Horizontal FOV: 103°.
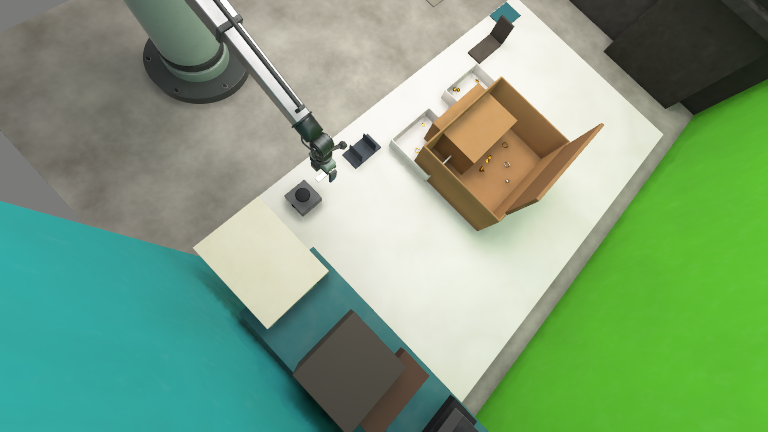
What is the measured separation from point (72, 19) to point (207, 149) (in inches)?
37.28

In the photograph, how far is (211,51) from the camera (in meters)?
1.411

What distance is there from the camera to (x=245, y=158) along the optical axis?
1.490 m

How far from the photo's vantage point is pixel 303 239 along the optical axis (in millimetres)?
1409

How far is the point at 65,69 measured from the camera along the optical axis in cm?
144.9

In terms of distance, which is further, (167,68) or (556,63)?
(556,63)

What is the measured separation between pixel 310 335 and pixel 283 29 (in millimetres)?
1616

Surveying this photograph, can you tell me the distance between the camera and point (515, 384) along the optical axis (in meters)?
1.342

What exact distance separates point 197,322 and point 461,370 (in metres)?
1.126

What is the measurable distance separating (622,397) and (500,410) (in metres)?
0.499

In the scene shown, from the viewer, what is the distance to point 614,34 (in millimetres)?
2075

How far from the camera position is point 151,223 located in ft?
4.433

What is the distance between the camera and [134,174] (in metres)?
1.388

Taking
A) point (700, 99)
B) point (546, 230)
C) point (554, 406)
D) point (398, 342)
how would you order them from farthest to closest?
point (700, 99) > point (546, 230) > point (554, 406) > point (398, 342)

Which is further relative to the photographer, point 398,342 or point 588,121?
point 588,121

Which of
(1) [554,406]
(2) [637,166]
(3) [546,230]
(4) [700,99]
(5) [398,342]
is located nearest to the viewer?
(5) [398,342]

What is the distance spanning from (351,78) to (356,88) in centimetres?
6.6

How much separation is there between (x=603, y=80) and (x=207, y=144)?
235.1 cm

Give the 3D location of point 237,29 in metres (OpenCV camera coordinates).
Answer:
(-0.389, -0.495, 0.817)

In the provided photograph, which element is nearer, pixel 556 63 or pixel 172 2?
pixel 172 2

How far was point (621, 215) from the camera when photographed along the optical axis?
1.768 metres

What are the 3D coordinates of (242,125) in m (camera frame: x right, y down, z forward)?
(-0.702, -0.449, 1.527)

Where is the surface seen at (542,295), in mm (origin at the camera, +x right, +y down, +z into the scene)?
(811, 407, 1575)
